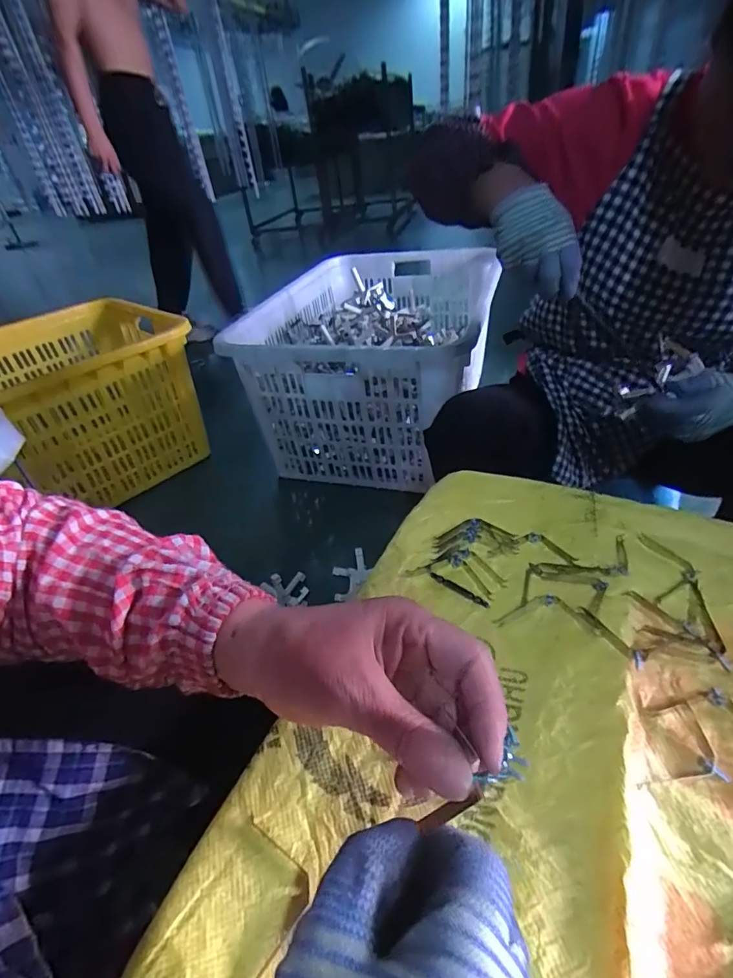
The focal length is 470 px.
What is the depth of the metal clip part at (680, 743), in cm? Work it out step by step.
Edges: (649, 764), (732, 764)
Physical span ≈ 5.4 cm
Span in the image = 732 − 649 = 83 px
Depth = focal length × physical span ÷ span in the image = 470 × 5.4 ÷ 83 = 30.6 cm
